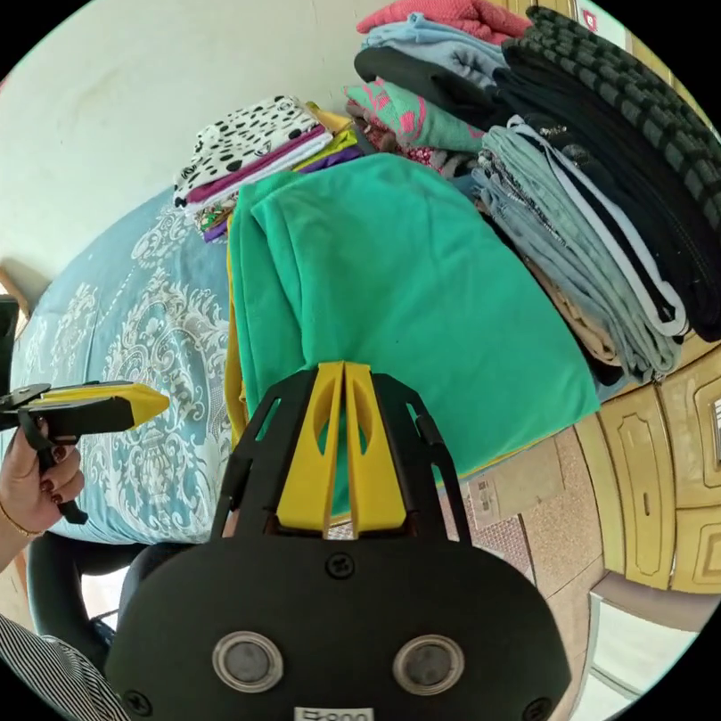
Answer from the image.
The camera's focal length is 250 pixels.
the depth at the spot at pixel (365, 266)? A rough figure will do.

It's 0.22 meters away.

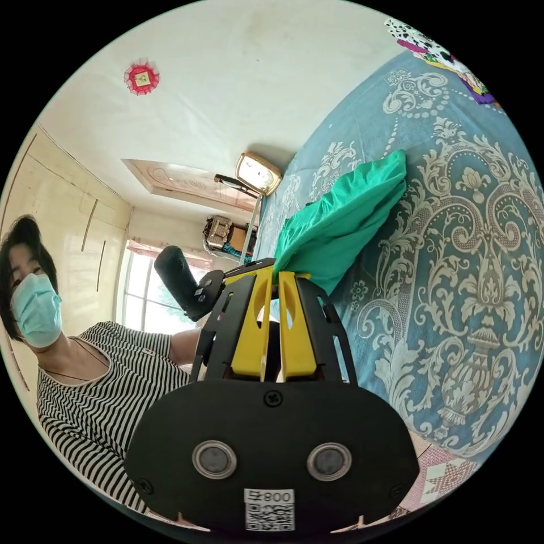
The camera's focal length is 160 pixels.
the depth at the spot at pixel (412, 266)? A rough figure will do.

It's 0.19 meters away.

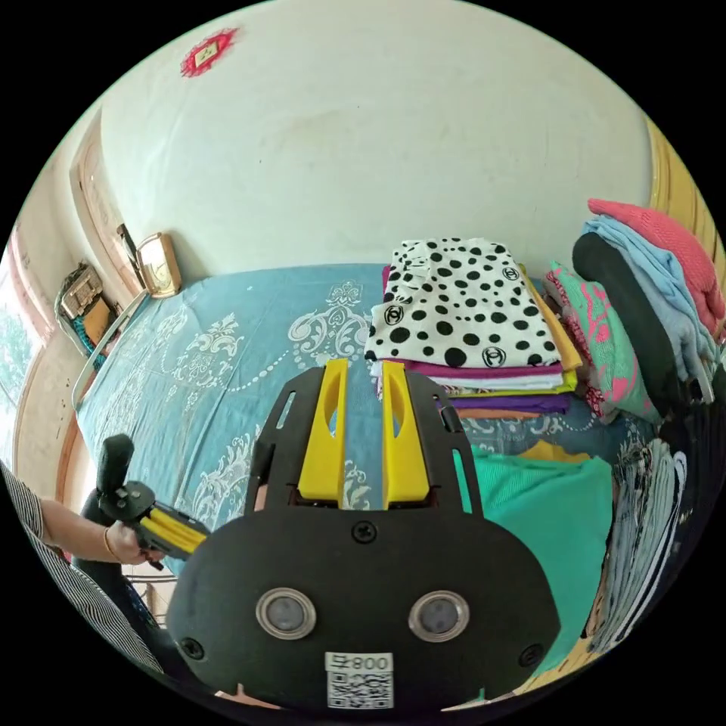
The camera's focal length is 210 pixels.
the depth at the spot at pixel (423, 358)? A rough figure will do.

It's 0.30 meters away.

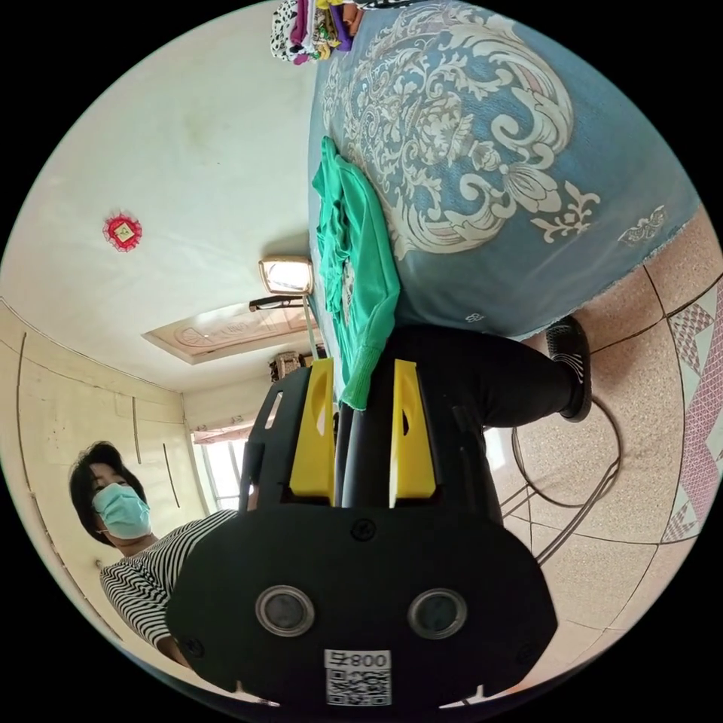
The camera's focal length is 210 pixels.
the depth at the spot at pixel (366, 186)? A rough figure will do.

It's 0.26 meters away.

